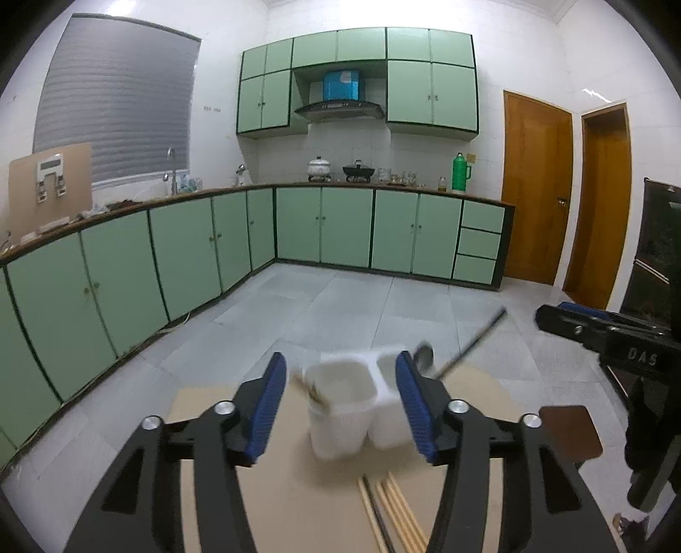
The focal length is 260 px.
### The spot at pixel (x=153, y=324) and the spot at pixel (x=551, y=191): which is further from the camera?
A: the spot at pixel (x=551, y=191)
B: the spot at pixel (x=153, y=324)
A

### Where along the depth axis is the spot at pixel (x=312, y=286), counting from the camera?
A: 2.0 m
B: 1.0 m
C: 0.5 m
A

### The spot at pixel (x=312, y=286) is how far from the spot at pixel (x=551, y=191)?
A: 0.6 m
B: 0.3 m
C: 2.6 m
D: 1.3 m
C

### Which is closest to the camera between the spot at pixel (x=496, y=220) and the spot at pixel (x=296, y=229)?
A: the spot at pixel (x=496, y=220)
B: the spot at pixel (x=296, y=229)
A

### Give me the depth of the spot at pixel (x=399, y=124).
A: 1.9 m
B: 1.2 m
A

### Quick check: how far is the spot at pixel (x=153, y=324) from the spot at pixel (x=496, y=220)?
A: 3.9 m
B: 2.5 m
B

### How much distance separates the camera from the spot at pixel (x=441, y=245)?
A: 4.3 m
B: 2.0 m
B

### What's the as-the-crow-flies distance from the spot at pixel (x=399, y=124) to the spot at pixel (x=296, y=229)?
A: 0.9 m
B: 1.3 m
B

